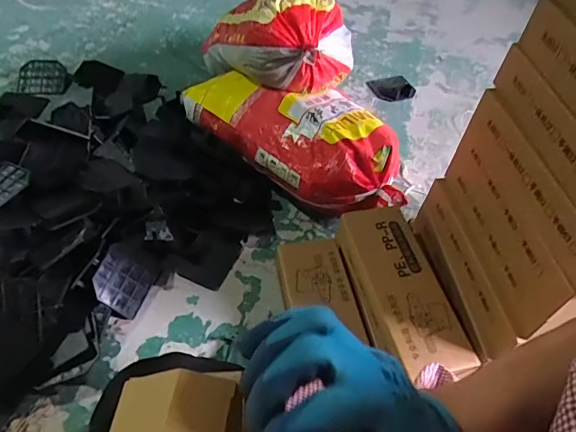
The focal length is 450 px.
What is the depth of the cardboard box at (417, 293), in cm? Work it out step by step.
Edges: (371, 209), (459, 378)
True size ≈ 35.6 cm
Size in pixels = √((459 - 371)² + (378 - 209)²) = 191 px
Depth = focal length · true size / size in pixels = 450 · 35.6 / 191 = 83.9 cm
